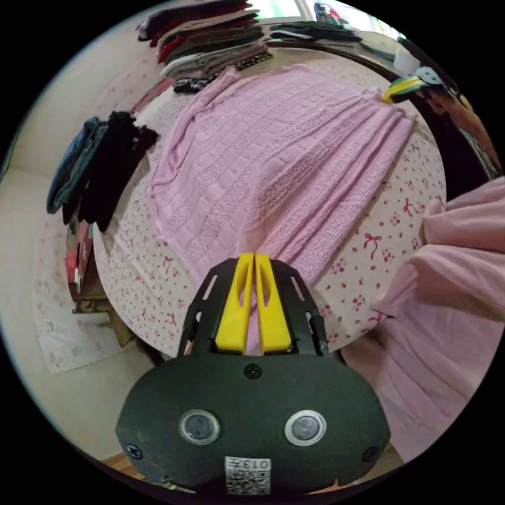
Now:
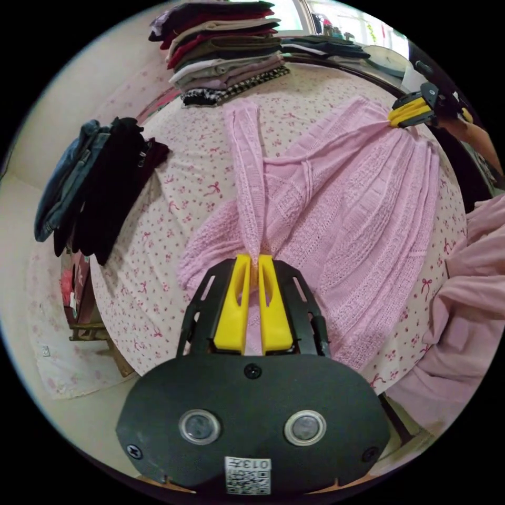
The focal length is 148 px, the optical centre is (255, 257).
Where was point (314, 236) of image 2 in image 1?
[243, 189]
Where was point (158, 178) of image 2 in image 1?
[147, 157]
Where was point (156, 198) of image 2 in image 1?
[145, 173]
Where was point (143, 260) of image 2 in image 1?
[132, 222]
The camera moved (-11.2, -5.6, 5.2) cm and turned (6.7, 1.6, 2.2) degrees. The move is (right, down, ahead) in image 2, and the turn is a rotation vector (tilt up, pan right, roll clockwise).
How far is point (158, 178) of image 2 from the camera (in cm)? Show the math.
Match in image 1: (147, 157)
Lens distortion: too large to triangulate
Estimated depth ≈ 32.7 cm
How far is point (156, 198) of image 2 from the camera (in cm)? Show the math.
Match in image 1: (145, 173)
Lens distortion: too large to triangulate
Estimated depth ≈ 31.1 cm
